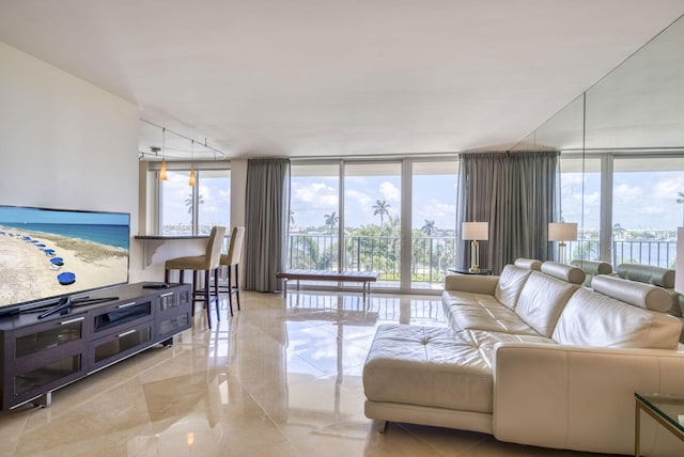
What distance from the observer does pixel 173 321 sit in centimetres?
325

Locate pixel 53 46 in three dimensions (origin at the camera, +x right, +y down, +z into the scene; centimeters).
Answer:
(-207, -131, 240)

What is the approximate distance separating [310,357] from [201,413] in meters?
1.10

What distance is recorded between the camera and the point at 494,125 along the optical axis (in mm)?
4055

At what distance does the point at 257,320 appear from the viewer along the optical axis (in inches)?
162

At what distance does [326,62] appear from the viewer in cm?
257

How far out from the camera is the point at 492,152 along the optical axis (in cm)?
537

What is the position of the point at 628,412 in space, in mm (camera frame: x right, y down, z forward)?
(1320, 848, 1532)

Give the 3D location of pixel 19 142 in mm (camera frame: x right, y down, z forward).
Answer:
(-2454, -655, 2537)

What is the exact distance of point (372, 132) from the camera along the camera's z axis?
14.5ft

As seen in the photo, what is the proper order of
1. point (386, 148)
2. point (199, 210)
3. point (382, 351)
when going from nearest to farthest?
point (382, 351) < point (386, 148) < point (199, 210)

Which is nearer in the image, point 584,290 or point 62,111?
point 584,290

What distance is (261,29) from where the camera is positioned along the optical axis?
2.15 meters

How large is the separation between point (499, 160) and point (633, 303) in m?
3.96

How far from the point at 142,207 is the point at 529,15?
6928 mm

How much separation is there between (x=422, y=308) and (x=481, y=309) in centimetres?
175

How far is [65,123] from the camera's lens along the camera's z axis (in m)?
2.86

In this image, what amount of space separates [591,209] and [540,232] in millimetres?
1608

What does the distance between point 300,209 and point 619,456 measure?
5279mm

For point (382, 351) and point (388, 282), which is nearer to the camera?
point (382, 351)

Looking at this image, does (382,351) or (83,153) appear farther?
(83,153)

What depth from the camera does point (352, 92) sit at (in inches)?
123

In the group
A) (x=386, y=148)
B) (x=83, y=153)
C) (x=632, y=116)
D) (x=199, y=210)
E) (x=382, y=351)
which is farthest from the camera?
(x=199, y=210)
